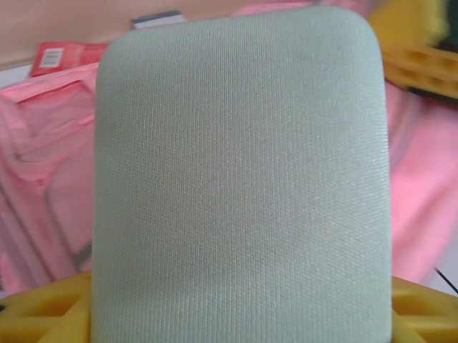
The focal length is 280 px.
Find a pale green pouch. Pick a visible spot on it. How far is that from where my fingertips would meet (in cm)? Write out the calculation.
Where the fingertips would meet: at (231, 276), depth ≈ 9.4 cm
Pale green pouch: at (240, 179), depth ≈ 5.9 cm
Forward = object depth − fingertip depth = 5.9 − 9.4 = -3.5 cm
Right of the fingertips ≈ 0.1 cm
Down from the fingertips ≈ -3.3 cm
Distance = √(forward² + right² + down²) = √((-3.5)² + 0.1² + (-3.3)²) = 4.8 cm
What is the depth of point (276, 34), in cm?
6.3
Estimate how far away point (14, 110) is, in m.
0.266
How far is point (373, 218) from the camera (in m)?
0.056
